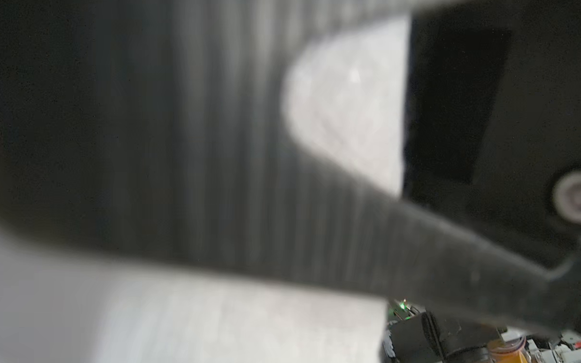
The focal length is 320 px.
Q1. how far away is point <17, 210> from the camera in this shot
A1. 0.035 m

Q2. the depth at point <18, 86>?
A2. 0.034 m

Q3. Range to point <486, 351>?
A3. 0.351 m

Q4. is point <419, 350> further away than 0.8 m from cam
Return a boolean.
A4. false

